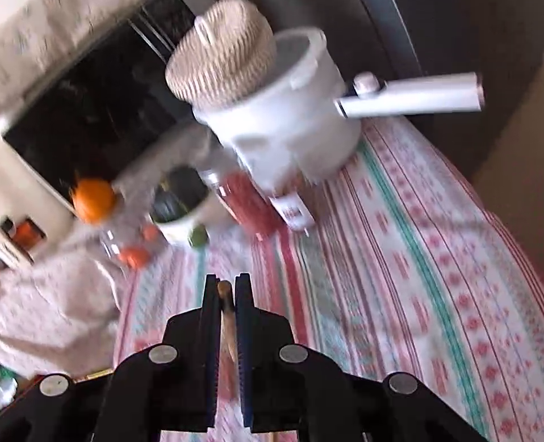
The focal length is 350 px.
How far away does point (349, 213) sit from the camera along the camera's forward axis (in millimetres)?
499

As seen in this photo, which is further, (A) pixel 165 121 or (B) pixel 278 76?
(A) pixel 165 121

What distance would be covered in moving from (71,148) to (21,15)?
11.55 inches

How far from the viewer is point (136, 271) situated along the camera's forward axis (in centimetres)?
66.5

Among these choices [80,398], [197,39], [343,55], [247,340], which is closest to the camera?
[80,398]

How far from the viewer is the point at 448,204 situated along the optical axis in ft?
1.360

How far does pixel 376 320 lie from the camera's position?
374 mm

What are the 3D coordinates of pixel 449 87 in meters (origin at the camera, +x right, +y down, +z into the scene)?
(0.232, -0.165, 0.384)

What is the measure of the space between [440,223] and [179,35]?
1.902 feet

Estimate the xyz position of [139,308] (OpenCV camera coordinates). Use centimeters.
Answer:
(-23.5, 16.1, 58.6)

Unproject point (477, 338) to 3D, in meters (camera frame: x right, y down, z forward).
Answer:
(0.210, 0.119, 0.296)

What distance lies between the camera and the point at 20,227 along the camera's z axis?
667 millimetres

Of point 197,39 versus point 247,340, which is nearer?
point 247,340

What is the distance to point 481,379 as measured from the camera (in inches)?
10.47

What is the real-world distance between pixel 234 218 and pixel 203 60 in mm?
236

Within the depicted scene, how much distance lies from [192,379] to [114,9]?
0.667 metres

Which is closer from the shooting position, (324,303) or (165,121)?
(324,303)

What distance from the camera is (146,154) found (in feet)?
2.290

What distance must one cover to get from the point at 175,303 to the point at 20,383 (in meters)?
0.721

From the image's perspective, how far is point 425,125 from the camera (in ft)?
1.998

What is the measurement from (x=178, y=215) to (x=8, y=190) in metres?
0.445

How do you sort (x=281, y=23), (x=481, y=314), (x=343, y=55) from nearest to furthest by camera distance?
1. (x=481, y=314)
2. (x=343, y=55)
3. (x=281, y=23)

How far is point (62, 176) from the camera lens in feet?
2.037
